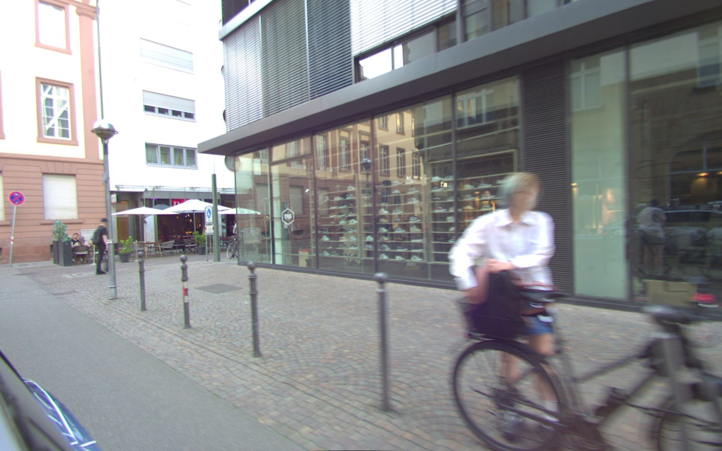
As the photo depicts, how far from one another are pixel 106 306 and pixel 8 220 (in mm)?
14175

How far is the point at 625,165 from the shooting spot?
543cm

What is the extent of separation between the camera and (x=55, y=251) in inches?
633

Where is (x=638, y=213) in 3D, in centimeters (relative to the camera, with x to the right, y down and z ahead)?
(389, -14, 516)

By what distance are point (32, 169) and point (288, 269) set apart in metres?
15.3

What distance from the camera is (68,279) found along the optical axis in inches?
461

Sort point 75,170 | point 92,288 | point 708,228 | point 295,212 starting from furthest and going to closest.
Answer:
point 75,170
point 295,212
point 92,288
point 708,228

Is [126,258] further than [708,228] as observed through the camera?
Yes

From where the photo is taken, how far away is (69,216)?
734 inches

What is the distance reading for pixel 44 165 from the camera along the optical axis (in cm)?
1781

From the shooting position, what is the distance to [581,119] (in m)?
5.91

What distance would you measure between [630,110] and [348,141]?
605cm

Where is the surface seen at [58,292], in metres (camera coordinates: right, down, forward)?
(-7.75, 1.75, 9.80)

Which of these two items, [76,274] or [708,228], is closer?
[708,228]

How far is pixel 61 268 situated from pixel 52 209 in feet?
15.2

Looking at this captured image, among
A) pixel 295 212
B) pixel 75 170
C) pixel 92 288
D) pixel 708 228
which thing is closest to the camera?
pixel 708 228

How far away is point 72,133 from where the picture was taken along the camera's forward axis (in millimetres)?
18654

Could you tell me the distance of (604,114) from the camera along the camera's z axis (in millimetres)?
5699

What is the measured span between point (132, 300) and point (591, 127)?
9152mm

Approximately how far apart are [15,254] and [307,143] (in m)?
16.0

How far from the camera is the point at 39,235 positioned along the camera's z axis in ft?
57.8

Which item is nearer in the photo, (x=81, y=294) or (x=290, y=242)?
(x=81, y=294)

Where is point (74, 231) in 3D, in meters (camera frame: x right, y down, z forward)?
(-13.93, 0.34, 18.60)
